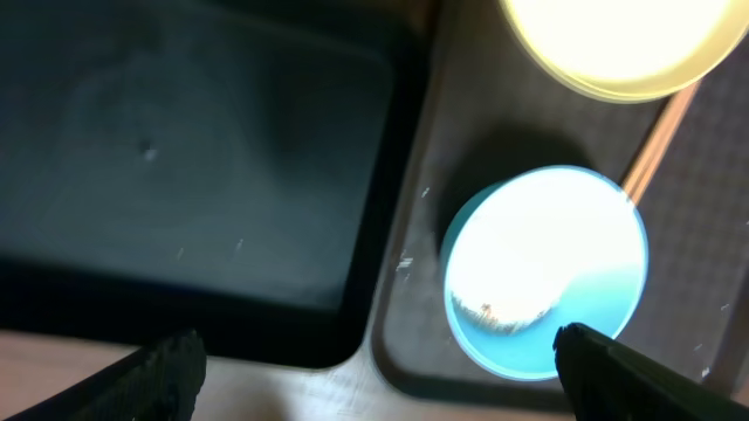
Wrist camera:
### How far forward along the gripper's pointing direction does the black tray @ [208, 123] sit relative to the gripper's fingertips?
14 cm.

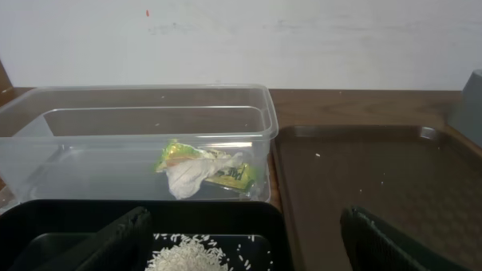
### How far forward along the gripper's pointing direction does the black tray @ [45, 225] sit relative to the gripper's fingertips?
13 cm.

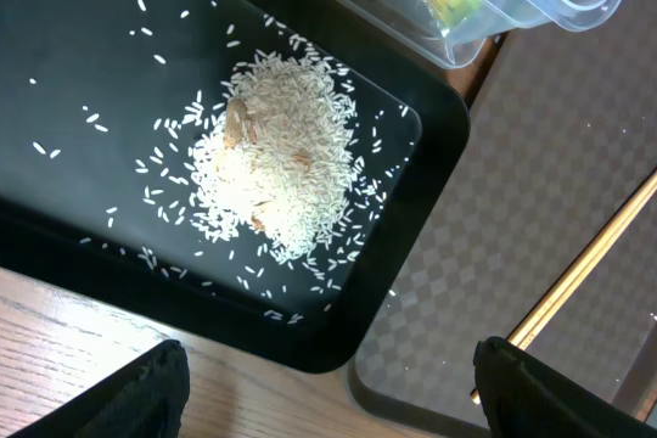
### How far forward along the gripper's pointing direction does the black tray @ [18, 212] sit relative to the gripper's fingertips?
12 cm.

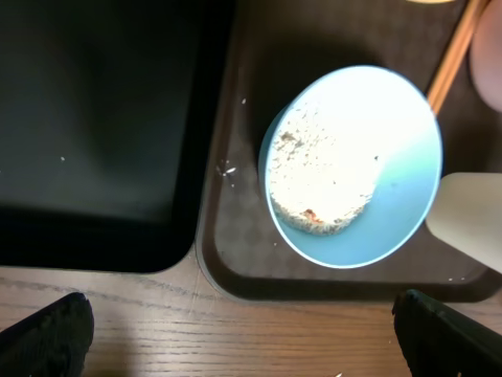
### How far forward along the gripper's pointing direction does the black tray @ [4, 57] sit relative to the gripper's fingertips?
12 cm.

